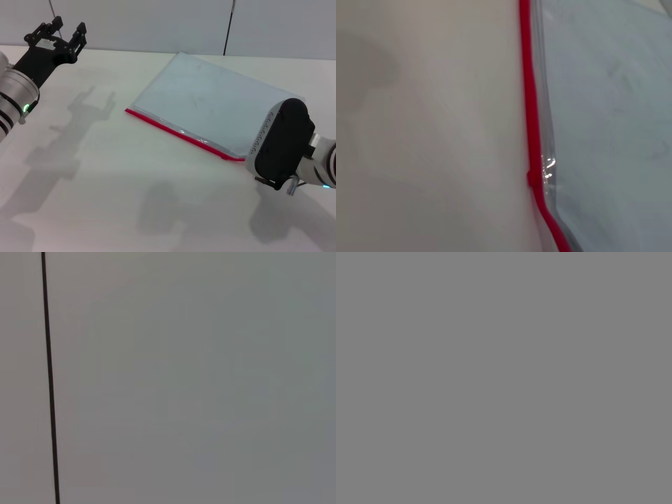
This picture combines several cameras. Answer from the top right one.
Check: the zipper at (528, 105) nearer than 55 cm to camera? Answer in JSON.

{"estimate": true}

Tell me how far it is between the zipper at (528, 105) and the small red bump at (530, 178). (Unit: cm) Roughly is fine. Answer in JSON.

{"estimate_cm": 6}

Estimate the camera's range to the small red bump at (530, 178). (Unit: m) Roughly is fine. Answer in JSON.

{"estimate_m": 0.22}

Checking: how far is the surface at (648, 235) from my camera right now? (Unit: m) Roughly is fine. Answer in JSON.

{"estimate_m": 0.26}

